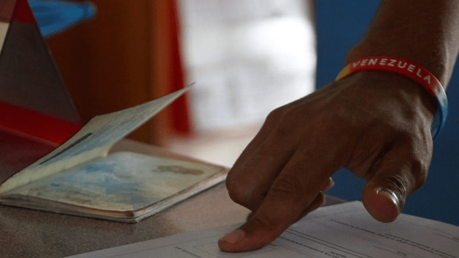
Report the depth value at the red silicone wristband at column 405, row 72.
about 58.9 cm
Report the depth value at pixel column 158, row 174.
about 64.1 cm
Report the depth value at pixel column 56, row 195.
about 59.0 cm
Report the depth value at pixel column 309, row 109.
about 56.4 cm
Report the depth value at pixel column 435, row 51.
about 61.3 cm
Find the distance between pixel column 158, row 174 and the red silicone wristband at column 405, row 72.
about 17.2 cm
